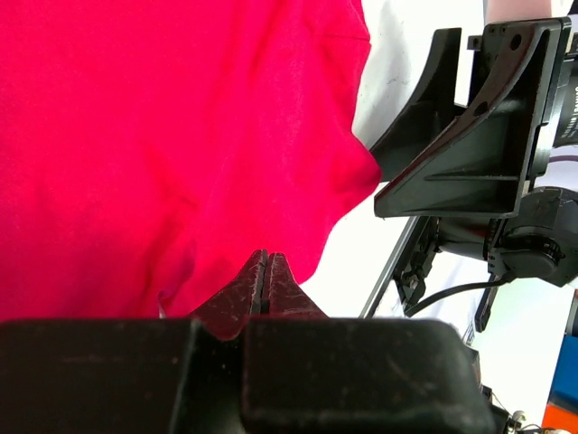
the spot at <41, 49> vs the spot at <198, 102> farther ... The spot at <198, 102>
the spot at <145, 212> depth estimate ... 13.0 centimeters
the spot at <290, 157> z distance from camera ... 18.6 centimeters
depth of the spot at <442, 94> ... 24.8 centimeters
relative depth the spot at <178, 237> wrt the spot at <202, 385> ... 9.3 centimeters
Euclidean distance the spot at <145, 212> to the spot at <178, 237> ... 1.6 centimeters
